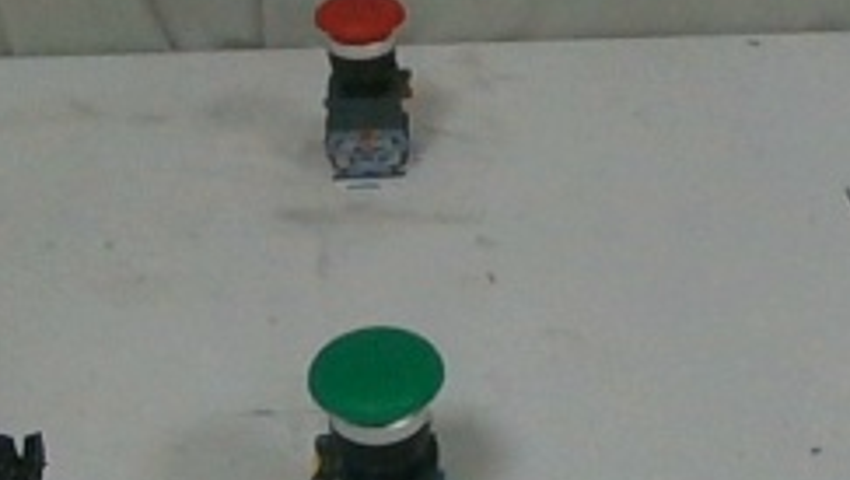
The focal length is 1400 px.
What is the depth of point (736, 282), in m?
0.544
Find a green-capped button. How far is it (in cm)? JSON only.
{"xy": [376, 376], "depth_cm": 38.5}
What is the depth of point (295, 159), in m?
0.626
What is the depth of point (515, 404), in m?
0.486
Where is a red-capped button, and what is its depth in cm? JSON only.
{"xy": [358, 15], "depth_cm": 58.0}
